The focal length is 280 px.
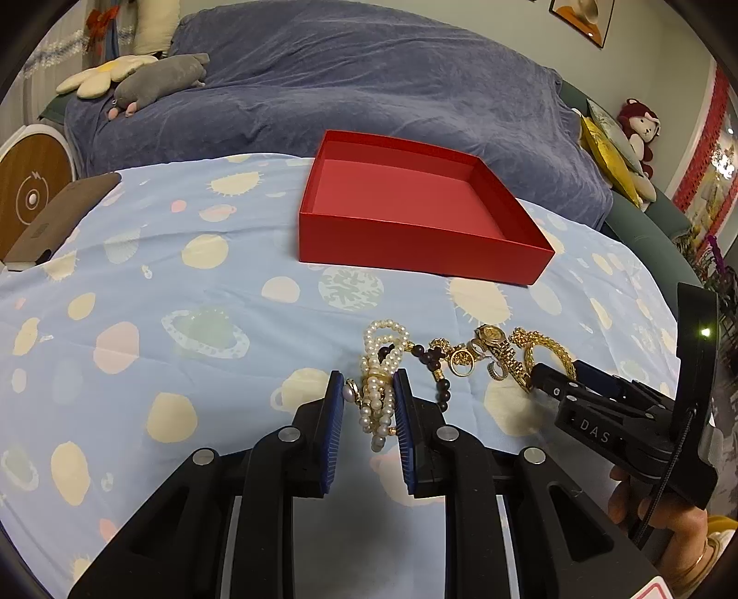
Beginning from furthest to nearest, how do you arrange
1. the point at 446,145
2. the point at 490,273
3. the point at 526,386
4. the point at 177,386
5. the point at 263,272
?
1. the point at 446,145
2. the point at 490,273
3. the point at 263,272
4. the point at 526,386
5. the point at 177,386

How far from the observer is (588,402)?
0.404 ft

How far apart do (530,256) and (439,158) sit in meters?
0.239

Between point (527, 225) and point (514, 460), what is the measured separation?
29.1 cm

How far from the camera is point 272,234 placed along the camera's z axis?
253 mm

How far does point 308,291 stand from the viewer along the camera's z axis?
0.218 m

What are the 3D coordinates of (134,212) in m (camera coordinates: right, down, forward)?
(-0.283, -0.117, 0.239)

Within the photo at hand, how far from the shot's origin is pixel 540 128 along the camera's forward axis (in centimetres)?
94.3

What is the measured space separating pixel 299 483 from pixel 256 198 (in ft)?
0.992

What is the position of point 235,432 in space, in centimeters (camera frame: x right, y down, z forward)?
(-7.8, 7.0, 13.9)

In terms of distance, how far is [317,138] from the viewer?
0.696 metres

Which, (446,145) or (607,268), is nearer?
(607,268)

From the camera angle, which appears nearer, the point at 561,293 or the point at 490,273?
the point at 490,273

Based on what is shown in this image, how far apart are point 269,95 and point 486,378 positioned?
1.002 meters

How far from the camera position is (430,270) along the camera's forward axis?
0.253 m

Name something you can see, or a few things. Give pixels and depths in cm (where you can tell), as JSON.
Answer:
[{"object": "brown flat case", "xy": [61, 216]}, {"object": "bundled pearl strand", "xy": [380, 369]}, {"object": "red open box", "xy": [415, 249], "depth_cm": 23.3}, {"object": "blue-grey covered couch", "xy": [369, 92], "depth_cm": 82.7}, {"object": "light blue patterned cloth", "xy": [184, 285], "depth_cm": 19.5}]

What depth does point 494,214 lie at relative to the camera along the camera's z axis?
0.349m

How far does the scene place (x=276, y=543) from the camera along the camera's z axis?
3.7 centimetres
